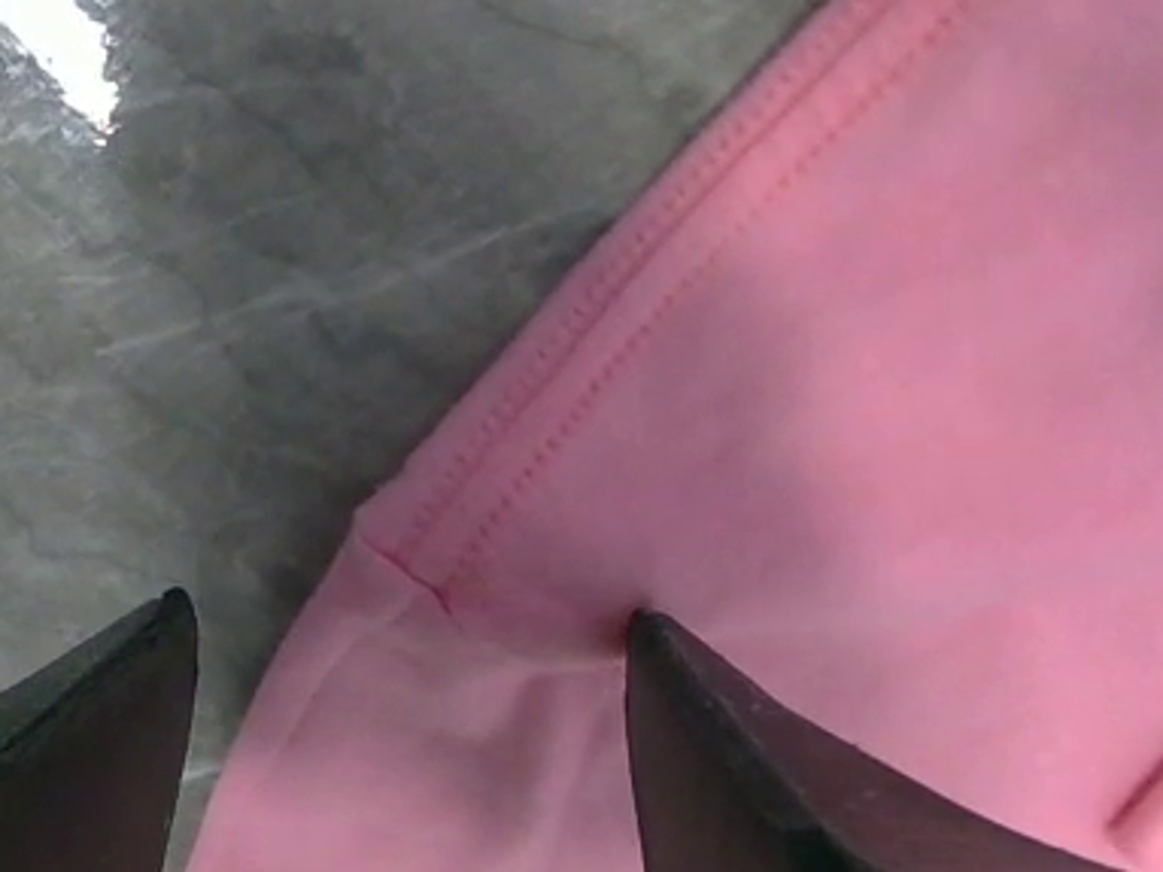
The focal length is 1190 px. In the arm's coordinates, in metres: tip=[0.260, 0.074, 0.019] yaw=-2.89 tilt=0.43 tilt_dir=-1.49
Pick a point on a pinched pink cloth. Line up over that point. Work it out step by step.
Pinched pink cloth: pixel (988, 390)
Going straight down, the gripper lands at: (405, 597)
Gap right in the image ≈ 0.071 m
Gap up in the image ≈ 0.029 m
Image right, in the arm's axes = (cos(yaw), sin(yaw)) = (cos(-2.89), sin(-2.89)) = (-0.969, -0.249)
Image up, in the arm's axes = (-sin(yaw), cos(yaw)) = (0.249, -0.969)
Move = gap right × image right + gap up × image up = 0.071 × (-0.969, -0.249) + 0.029 × (0.249, -0.969) = (-0.062, -0.046) m
Goal = tip + move = (0.260, 0.074) + (-0.062, -0.046) = (0.198, 0.028) m
Length of the move = √((-0.062)² + (-0.046)²) = 0.077 m
Lined up before moving (within 0.02 m)? 0.077 ≥ 0.02, so no
